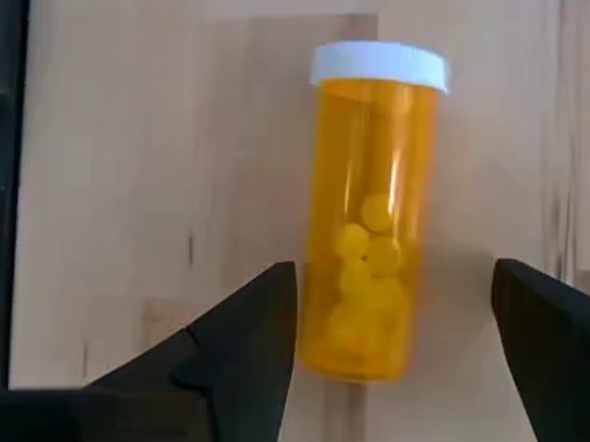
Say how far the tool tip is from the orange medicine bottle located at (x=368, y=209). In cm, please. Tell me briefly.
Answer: Straight-line range from the fingertips to the orange medicine bottle located at (x=368, y=209): 1.9 centimeters.
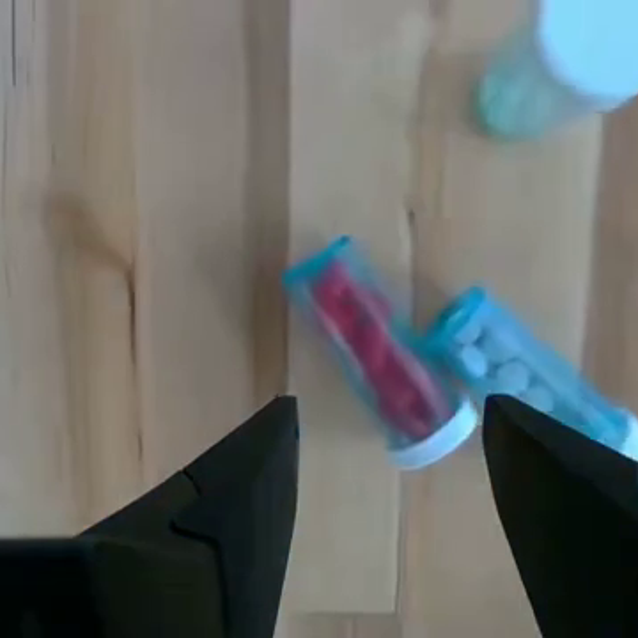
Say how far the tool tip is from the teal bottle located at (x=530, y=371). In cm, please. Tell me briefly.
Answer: Straight-line range from the fingertips to the teal bottle located at (x=530, y=371): 7.4 centimeters.
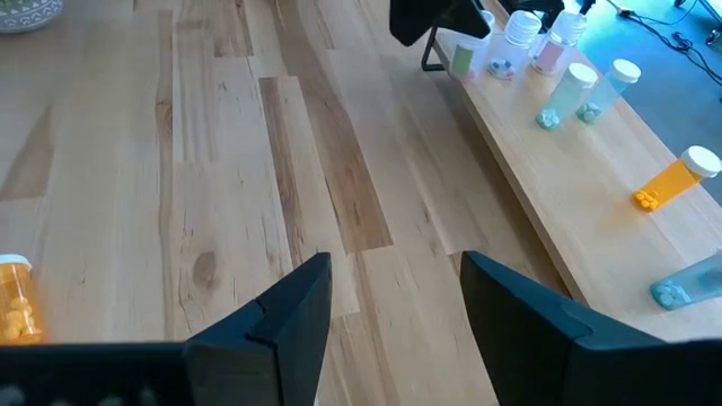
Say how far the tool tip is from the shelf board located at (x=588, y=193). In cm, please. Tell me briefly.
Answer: Straight-line range from the fingertips to the shelf board located at (x=588, y=193): 29.2 centimeters.
